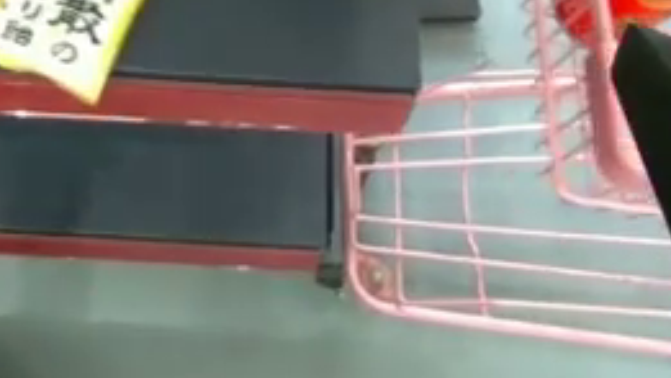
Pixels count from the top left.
1. How much distance separates the camera from point (613,333)? No need to be exact.
approximately 122 centimeters
2. Which is closest to the camera between point (356,356) and point (381,9)?
point (381,9)
3. If I'm looking through this camera, how far away is point (456,106)? No need to be exact.
approximately 125 centimeters
4. Say the depth of point (116,363). No need to be exact.
approximately 109 centimeters
